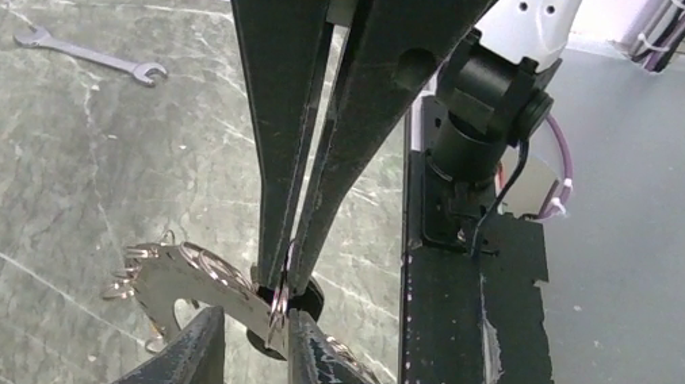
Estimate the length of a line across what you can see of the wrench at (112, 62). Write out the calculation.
Physical size: about 16.7 cm
Opposite edges: (20, 33), (163, 78)
Size in the image = sqrt((163 - 20)^2 + (78 - 33)^2) = 150 px
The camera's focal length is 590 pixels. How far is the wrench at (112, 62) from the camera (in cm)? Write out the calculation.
Distance from the camera = focal length * physical size / size in the image = 590 * 16.7 / 150 = 65.7 cm
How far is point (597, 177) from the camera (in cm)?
58.6
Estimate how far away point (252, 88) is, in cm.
12.1
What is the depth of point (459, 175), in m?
0.534
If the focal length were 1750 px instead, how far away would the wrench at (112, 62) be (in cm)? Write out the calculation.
Distance from the camera = focal length * physical size / size in the image = 1750 * 16.7 / 150 = 194.8 cm
